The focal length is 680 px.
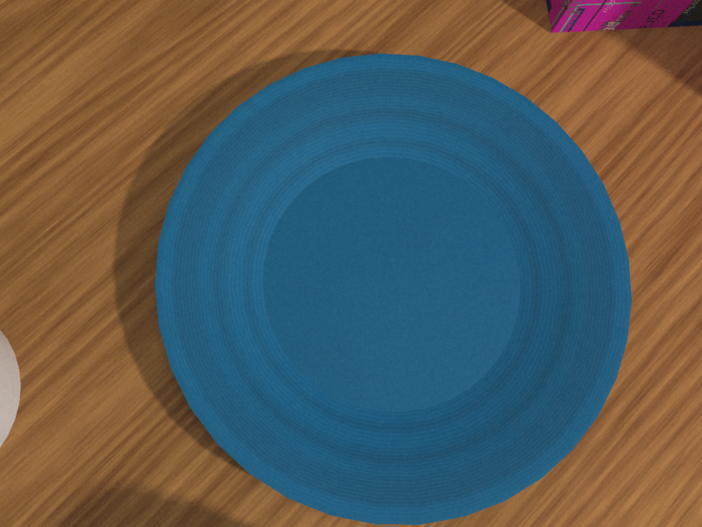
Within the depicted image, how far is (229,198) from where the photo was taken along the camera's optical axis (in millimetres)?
325

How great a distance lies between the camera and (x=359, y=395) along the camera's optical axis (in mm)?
319

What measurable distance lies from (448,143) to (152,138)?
0.149 m

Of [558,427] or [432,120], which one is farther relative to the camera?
[432,120]

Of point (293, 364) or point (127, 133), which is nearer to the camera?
point (293, 364)

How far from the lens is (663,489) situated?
0.324 m

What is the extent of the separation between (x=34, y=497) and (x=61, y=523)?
0.017 m

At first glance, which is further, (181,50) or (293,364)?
(181,50)

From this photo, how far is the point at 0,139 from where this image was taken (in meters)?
0.337

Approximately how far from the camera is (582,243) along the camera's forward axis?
330 mm

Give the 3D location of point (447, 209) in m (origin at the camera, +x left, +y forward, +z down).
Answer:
(-0.048, 0.342, -0.027)

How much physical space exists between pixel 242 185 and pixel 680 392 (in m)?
0.236

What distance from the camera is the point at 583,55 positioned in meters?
0.370

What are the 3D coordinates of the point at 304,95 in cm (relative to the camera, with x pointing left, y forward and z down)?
(2.2, 33.3, -8.2)

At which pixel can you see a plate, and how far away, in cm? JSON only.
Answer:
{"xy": [393, 289], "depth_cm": 33.1}

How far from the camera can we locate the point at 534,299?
1.090 ft

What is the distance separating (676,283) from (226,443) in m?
0.235

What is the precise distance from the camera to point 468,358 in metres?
0.326
